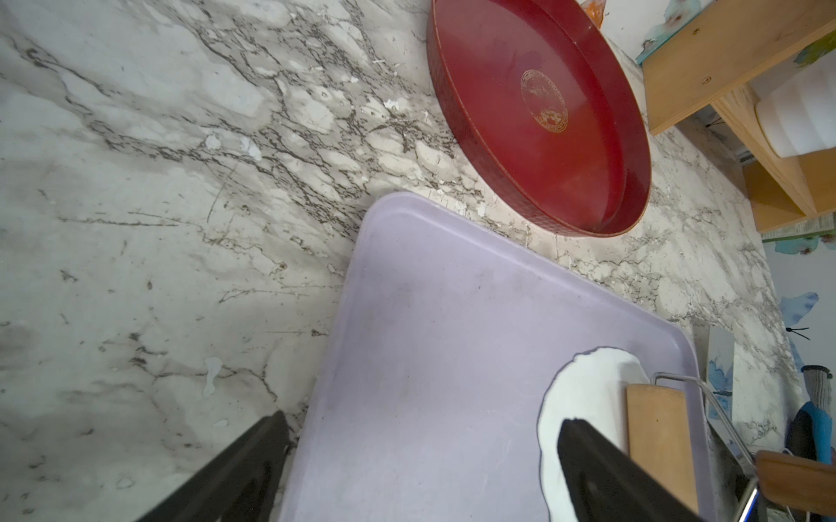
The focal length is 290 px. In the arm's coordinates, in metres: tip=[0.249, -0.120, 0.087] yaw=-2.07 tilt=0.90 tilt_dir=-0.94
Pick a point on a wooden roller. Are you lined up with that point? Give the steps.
Wooden roller: at (657, 408)
Spot straight below the gripper: (356, 407)
Gap right in the picture ≈ 0.242 m
Gap up in the picture ≈ -0.009 m
Picture right, in the arm's axes = (cos(yaw), sin(yaw)) = (cos(-2.07), sin(-2.07)) = (-0.479, -0.878)
Picture up, in the arm's axes = (-sin(yaw), cos(yaw)) = (0.878, -0.479)
Move = gap right × picture right + gap up × picture up = 0.242 × (-0.479, -0.878) + (-0.009) × (0.878, -0.479) = (-0.124, -0.208) m
New position = tip + move = (0.249, -0.120) + (-0.124, -0.208) = (0.125, -0.328) m
Length of the move = √((-0.124)² + (-0.208)²) = 0.242 m
Lined up (within 0.02 m)? 0.242 ≥ 0.02, so no
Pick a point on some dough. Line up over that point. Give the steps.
Dough: at (584, 394)
Spot straight below the gripper: (356, 407)
Gap right in the picture ≈ 0.187 m
Gap up in the picture ≈ 0.001 m
Picture right, in the arm's axes = (cos(yaw), sin(yaw)) = (cos(-2.07), sin(-2.07)) = (-0.479, -0.878)
Picture up, in the arm's axes = (-sin(yaw), cos(yaw)) = (0.878, -0.479)
Move = gap right × picture right + gap up × picture up = 0.187 × (-0.479, -0.878) + 0.001 × (0.878, -0.479) = (-0.089, -0.165) m
New position = tip + move = (0.249, -0.120) + (-0.089, -0.165) = (0.160, -0.285) m
Length of the move = √((-0.089)² + (-0.165)²) = 0.187 m
Lined up already (within 0.02 m)? 0.187 ≥ 0.02, so no
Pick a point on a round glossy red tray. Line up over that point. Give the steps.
Round glossy red tray: at (532, 88)
Spot straight below the gripper: (356, 407)
Gap right in the picture ≈ 0.165 m
Gap up in the picture ≈ 0.282 m
Picture right, in the arm's axes = (cos(yaw), sin(yaw)) = (cos(-2.07), sin(-2.07)) = (-0.479, -0.878)
Picture up, in the arm's axes = (-sin(yaw), cos(yaw)) = (0.878, -0.479)
Move = gap right × picture right + gap up × picture up = 0.165 × (-0.479, -0.878) + 0.282 × (0.878, -0.479) = (0.169, -0.280) m
New position = tip + move = (0.249, -0.120) + (0.169, -0.280) = (0.418, -0.400) m
Length of the move = √(0.169² + (-0.280)²) = 0.327 m
Lined up already (within 0.02 m)? 0.327 ≥ 0.02, so no
